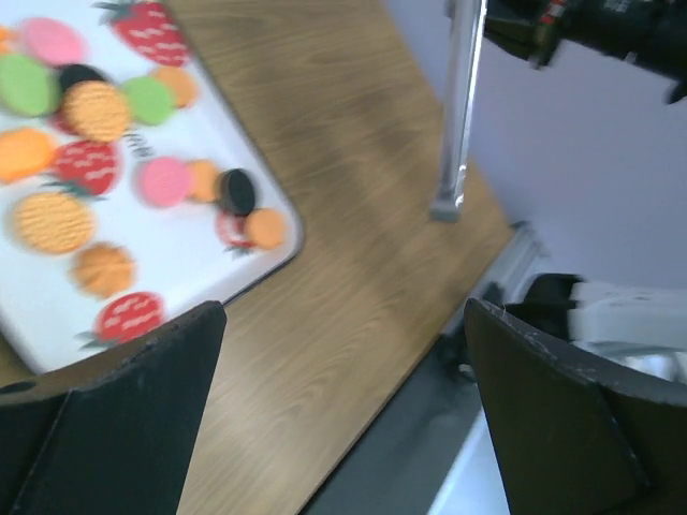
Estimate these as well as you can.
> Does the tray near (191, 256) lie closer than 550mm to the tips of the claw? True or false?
True
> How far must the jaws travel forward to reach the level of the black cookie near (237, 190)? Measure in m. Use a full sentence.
The remaining forward travel before the fingers are even with the black cookie near (237, 190) is 0.226m.
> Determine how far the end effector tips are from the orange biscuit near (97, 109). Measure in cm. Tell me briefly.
The orange biscuit near (97, 109) lies roughly 30.8cm from the fingertips.
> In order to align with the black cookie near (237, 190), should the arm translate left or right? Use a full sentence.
The lateral correction needed for the black cookie near (237, 190) is to the left.
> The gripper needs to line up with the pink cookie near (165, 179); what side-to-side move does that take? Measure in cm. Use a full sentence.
Centering the tool tip on the pink cookie near (165, 179) calls for a sideways translation of 15.6cm left.
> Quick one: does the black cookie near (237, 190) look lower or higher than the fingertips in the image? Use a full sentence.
In the image, the black cookie near (237, 190) appears higher than the fingertips.
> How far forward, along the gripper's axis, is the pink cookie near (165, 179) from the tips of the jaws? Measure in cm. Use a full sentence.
Depth-wise, along the approach, the pink cookie near (165, 179) lies in front of the fingers by 20.6cm.
